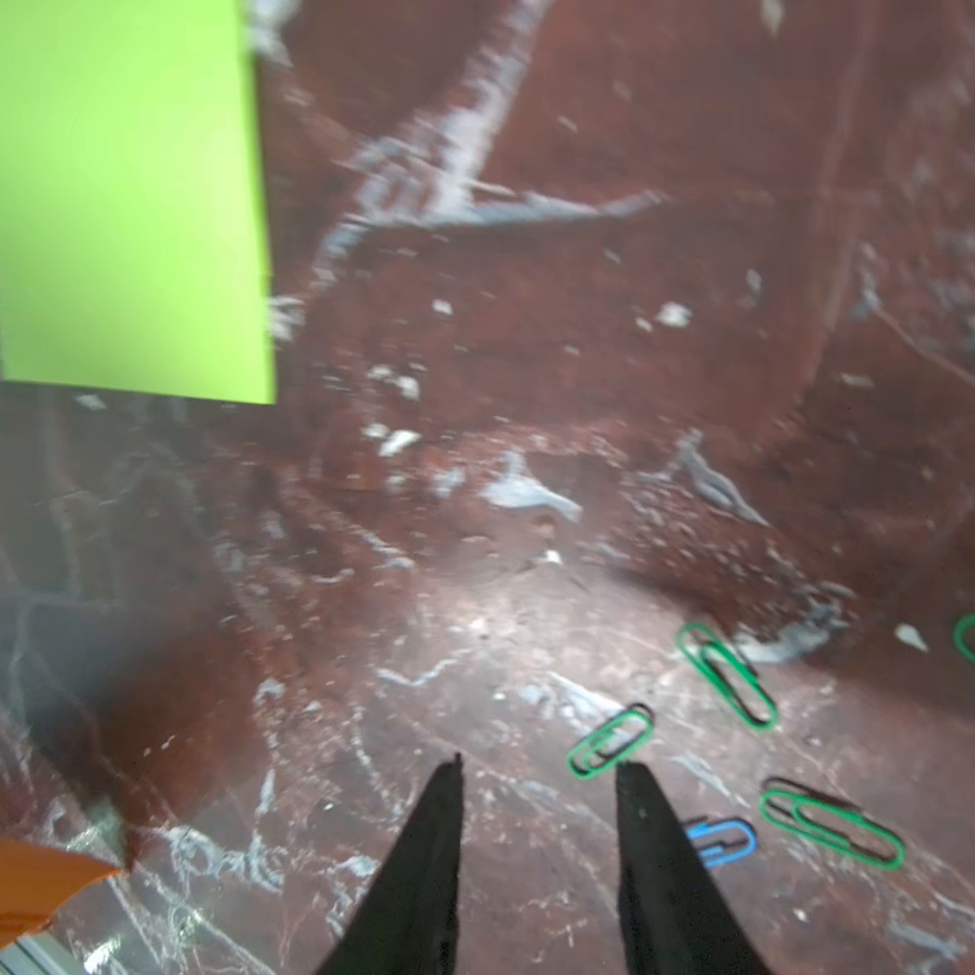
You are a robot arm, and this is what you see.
- After releasing the lime green document @ (98, 93), which way in the camera image should the wrist move to get to the blue paperclip @ (726, 851), right or left?
- right
- Tap the lime green document @ (98, 93) on its right side, camera view. Does the lime green document @ (98, 93) end up closer or farther, relative to the blue paperclip @ (726, 851)?
- farther
